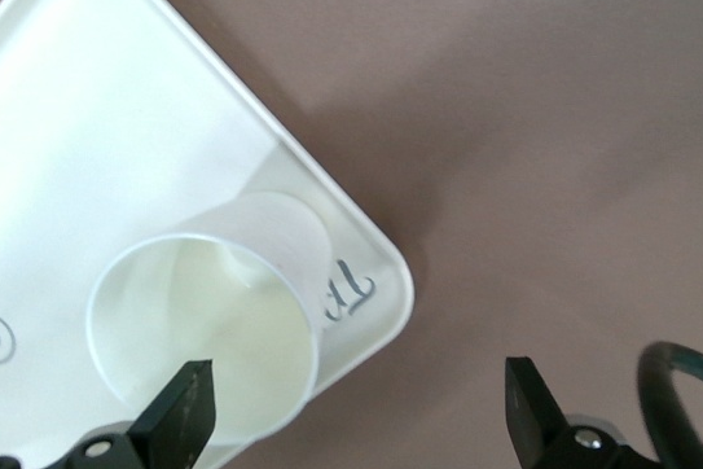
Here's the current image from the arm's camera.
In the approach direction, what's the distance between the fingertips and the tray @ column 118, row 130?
2.7 inches
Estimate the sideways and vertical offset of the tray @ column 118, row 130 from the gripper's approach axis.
Left 4.3 inches, then up 3.0 inches
